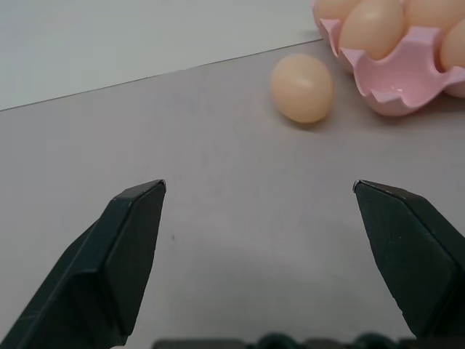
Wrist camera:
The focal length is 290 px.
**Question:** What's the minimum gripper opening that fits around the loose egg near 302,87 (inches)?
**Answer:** 1.5 in

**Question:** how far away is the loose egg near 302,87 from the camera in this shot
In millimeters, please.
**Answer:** 170 mm

